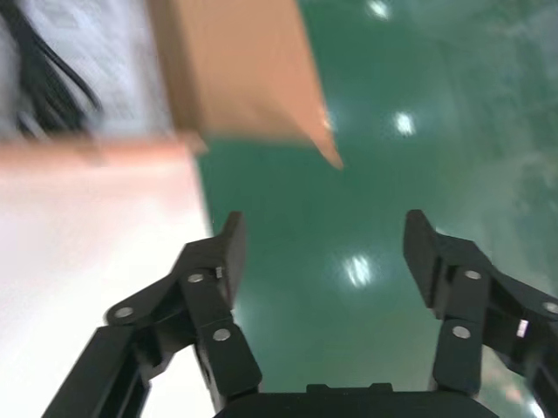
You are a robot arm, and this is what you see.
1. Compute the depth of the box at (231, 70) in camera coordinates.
43.6cm or so.
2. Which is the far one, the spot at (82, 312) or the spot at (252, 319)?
The spot at (252, 319) is more distant.
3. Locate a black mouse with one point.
No black mouse in view, so I can't say.
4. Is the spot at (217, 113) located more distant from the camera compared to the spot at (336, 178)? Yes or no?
No
